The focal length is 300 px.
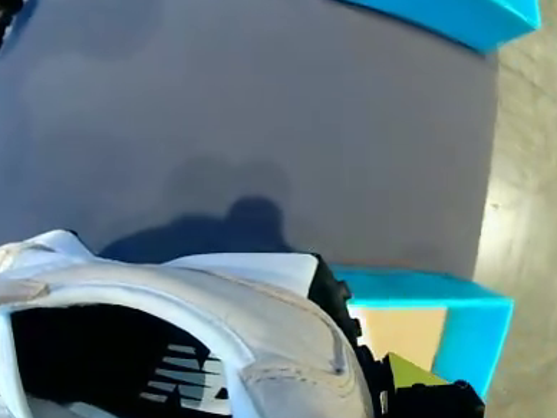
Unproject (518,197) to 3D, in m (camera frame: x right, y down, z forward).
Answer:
(1.257, -0.099, 1.237)

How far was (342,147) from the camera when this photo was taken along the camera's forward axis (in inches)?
15.67

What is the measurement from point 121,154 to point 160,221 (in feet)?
0.368

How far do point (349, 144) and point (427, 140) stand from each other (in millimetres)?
122

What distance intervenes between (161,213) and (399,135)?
34.8cm

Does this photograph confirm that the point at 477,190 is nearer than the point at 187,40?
No

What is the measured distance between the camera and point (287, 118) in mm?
391

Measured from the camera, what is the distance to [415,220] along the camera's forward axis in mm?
412

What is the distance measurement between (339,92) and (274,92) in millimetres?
88

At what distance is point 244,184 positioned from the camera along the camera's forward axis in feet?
1.296

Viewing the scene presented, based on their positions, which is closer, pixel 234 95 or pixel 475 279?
pixel 234 95

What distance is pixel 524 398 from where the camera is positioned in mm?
1399

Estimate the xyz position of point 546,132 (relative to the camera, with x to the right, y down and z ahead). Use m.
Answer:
(1.504, -0.521, 1.215)

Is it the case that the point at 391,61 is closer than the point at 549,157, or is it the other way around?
the point at 391,61

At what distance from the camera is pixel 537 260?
1.280 m

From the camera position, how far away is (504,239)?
1255 millimetres

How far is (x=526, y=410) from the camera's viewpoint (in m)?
1.418

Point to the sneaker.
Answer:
(171,336)
